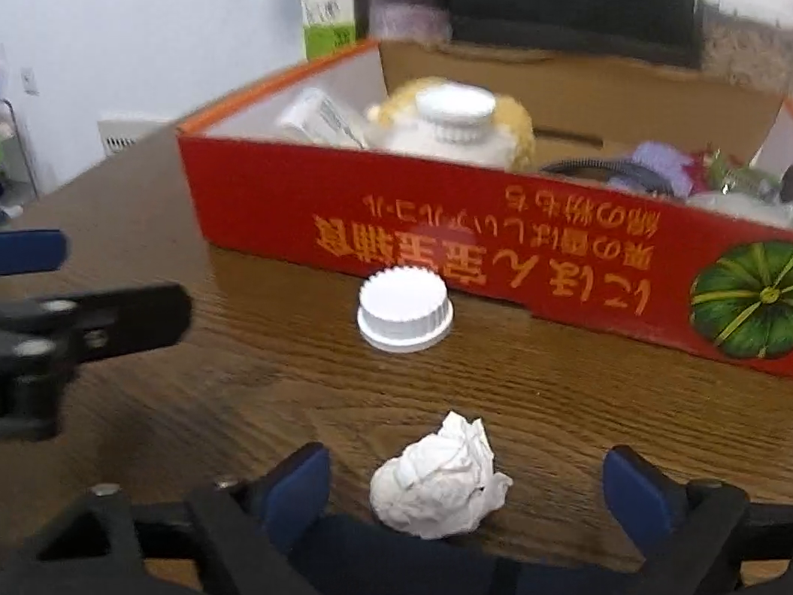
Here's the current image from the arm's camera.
In a nearest-first ordering of the white ribbed cap at pixel column 405, row 309 and the crumpled white paper ball by distance from the camera, would placing the crumpled white paper ball first be wrong or correct?
=> Correct.
When painting this scene from back to front, would the white ribbed cap at pixel column 405, row 309 be painted after the crumpled white paper ball?
=> No.
